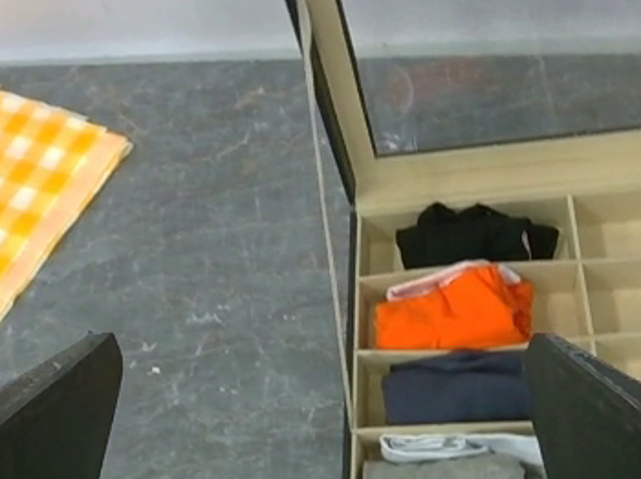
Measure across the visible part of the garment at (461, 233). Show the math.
Actual size ~ 12.0 cm
Edge pixels: (396, 238), (553, 227)
Size in the image = sqrt((553 - 396)**2 + (238 - 227)**2) = 157 px
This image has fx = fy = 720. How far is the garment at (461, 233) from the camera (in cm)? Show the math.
Distance from the camera = focal length * actual size / size in the image = 720 * 12.0 / 157 = 55.0 cm
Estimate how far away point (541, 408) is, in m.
0.140
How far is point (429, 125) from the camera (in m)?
0.634
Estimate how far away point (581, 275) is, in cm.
50.2
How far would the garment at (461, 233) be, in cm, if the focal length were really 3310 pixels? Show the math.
Distance from the camera = focal length * actual size / size in the image = 3310 * 12.0 / 157 = 253.0 cm
